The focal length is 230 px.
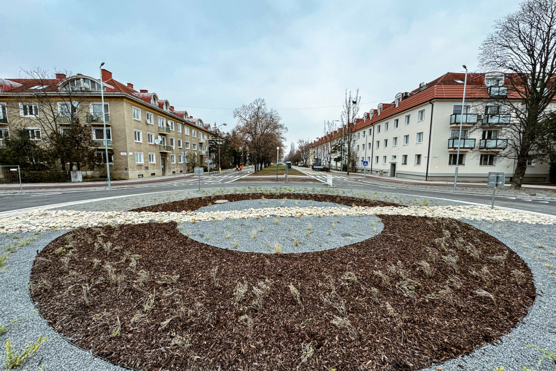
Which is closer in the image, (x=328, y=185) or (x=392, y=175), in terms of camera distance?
(x=328, y=185)

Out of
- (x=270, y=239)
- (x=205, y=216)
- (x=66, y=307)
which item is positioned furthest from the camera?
(x=205, y=216)

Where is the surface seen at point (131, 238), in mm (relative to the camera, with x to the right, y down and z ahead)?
(-3681, 1334, 5711)

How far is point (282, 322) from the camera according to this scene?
277 centimetres

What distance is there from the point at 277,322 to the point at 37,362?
2.38m

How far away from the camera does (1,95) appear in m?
25.8

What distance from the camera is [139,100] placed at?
27094mm

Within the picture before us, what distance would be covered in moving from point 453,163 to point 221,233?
29390 millimetres

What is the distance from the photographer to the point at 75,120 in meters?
24.5

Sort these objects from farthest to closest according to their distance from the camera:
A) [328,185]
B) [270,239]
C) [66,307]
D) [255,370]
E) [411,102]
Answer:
[411,102]
[328,185]
[270,239]
[66,307]
[255,370]

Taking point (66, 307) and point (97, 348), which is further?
point (66, 307)

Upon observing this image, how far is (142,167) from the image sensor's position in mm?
28719

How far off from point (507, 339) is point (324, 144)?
75.5 m

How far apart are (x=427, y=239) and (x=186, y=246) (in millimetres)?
5928

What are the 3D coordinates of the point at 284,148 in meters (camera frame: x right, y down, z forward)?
(1.96, -11.01, 66.88)

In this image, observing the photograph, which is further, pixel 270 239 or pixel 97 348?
pixel 270 239

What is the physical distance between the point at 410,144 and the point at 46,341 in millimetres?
33213

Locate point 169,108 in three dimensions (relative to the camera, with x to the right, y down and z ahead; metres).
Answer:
(-17.60, -12.53, 36.78)

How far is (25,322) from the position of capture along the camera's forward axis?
8.96 feet

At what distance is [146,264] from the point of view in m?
4.30

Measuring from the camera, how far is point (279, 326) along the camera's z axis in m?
2.71

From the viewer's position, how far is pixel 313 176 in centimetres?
3177

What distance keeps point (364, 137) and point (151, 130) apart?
36.1m
